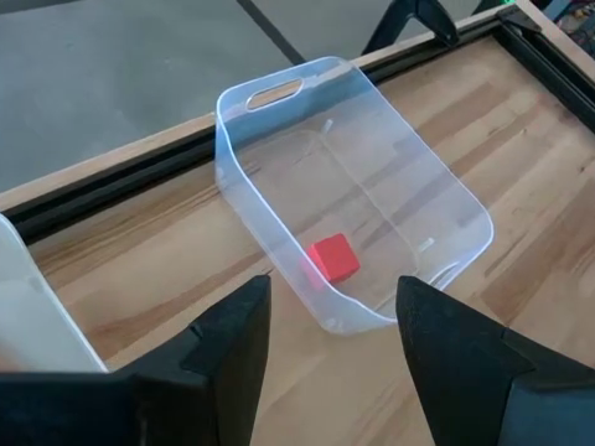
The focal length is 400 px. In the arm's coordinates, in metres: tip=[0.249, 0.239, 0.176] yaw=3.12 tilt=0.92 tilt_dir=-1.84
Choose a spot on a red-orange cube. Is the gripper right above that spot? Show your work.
Red-orange cube: pixel (332, 255)
Spot straight below the gripper: (233, 395)
Gap right in the picture ≈ 0.061 m
Gap up in the picture ≈ 0.095 m
Picture right, in the arm's axes = (cos(yaw), sin(yaw)) = (cos(3.12), sin(3.12)) = (-1.000, 0.022)
Picture up, in the arm's axes = (-sin(yaw), cos(yaw)) = (-0.022, -1.000)
Move = gap right * picture right + gap up * picture up = 0.061 * (-1.000, 0.022) + 0.095 * (-0.022, -1.000) = (-0.063, -0.094) m
New position = tip + move = (0.249, 0.239) + (-0.063, -0.094) = (0.186, 0.145) m
Length of the move = sqrt((-0.063)^2 + (-0.094)^2) = 0.113 m
Lined up (within 0.02 m)? 0.113 >= 0.02, so no
